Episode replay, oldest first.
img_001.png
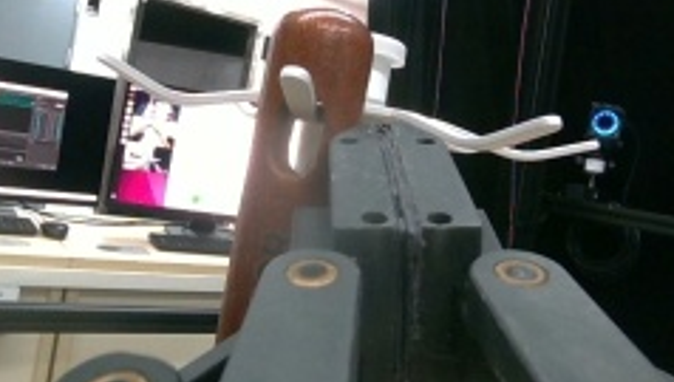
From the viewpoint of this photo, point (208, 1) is 433 centimeters away.
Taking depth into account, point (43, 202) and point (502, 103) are 116 centimeters apart.
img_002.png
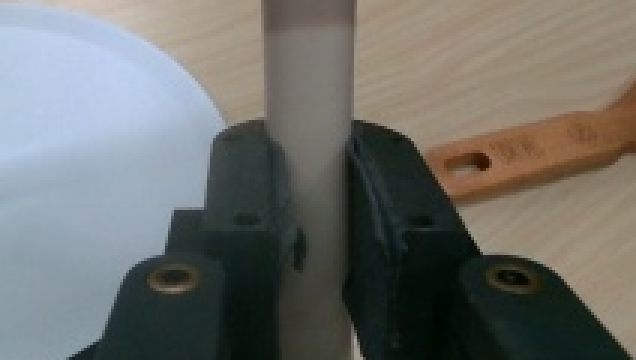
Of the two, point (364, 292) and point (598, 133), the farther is point (598, 133).
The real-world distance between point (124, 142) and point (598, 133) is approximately 20 centimeters.
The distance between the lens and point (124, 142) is 24 centimeters.
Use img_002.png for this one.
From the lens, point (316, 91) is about 9 centimeters away.
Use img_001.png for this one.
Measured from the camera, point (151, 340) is 143 centimeters away.
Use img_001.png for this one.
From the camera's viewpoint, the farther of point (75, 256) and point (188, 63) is point (188, 63).
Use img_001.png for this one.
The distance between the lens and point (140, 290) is 130 centimeters.
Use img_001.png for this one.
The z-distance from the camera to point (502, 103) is 138 centimeters.
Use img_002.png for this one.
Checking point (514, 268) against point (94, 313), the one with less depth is point (514, 268).
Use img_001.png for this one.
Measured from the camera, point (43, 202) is 156 centimeters away.
